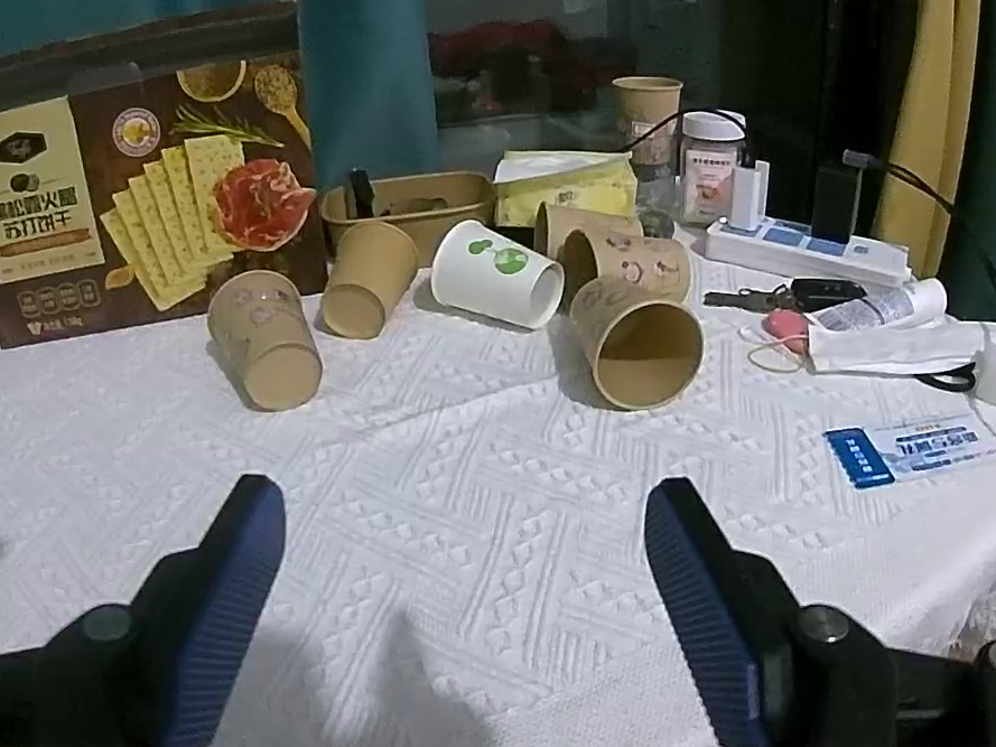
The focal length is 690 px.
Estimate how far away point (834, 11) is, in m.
0.956
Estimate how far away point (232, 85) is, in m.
0.533
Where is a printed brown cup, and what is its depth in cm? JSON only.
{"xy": [659, 265], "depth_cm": 51.5}
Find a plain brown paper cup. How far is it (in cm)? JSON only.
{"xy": [379, 260], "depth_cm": 55.8}
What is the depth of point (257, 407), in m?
0.469
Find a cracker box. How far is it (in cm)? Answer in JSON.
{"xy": [123, 169], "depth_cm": 53.0}
